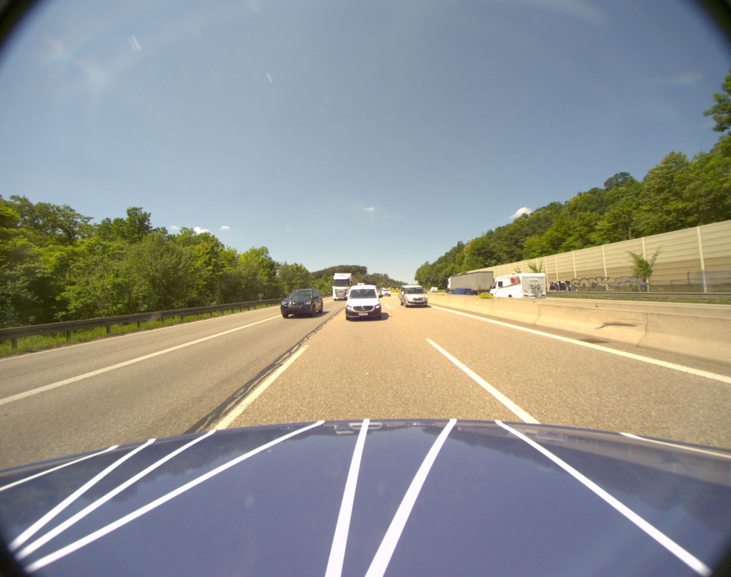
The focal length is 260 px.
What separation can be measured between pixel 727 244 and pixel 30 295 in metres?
45.9

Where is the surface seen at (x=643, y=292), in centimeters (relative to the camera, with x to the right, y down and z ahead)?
(2663, 10, 2471)

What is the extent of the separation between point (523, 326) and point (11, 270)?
30.4 meters

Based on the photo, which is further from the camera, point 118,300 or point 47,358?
point 118,300

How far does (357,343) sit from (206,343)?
5017mm

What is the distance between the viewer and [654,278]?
23824 mm

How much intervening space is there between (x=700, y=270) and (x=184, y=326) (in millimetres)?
36685

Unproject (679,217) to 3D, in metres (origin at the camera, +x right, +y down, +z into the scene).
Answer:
(28.89, -6.84, 23.71)

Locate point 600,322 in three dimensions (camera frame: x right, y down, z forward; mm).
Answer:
(6273, 845, 6901)

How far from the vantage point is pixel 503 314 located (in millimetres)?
11721

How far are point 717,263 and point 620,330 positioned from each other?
24372 millimetres

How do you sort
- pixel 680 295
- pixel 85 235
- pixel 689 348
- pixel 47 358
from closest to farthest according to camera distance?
1. pixel 689 348
2. pixel 47 358
3. pixel 680 295
4. pixel 85 235

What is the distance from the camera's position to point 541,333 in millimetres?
8596

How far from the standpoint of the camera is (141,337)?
1023cm

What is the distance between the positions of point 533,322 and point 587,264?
29.6 metres

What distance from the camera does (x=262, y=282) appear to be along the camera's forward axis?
38.2 metres

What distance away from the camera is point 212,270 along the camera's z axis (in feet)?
89.7

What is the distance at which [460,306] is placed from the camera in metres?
17.0

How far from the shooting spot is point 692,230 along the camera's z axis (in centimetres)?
2089

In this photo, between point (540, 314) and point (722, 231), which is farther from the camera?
point (722, 231)

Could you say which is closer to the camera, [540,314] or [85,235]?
[540,314]

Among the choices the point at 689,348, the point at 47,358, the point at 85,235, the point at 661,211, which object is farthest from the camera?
the point at 85,235

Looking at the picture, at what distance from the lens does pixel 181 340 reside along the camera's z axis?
9241 millimetres
